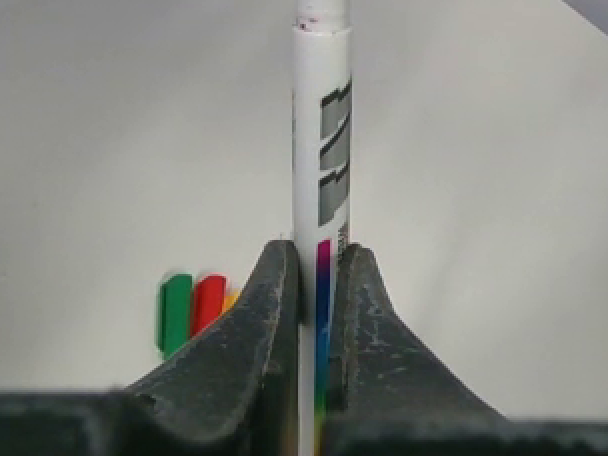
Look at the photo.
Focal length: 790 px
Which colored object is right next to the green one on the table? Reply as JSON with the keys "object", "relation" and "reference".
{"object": "red object", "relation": "next to", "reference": "green object"}
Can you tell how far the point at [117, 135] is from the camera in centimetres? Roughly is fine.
Approximately 41 cm.
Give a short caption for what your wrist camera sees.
Gripper fingers at a white marker
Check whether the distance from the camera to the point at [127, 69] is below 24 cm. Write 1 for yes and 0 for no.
0
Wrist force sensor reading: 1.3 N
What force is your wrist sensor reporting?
1.3 N
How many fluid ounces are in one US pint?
16 fluid ounces
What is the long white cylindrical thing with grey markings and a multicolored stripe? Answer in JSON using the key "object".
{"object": "pen or marker"}
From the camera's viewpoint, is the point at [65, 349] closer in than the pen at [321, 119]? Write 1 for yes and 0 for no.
0
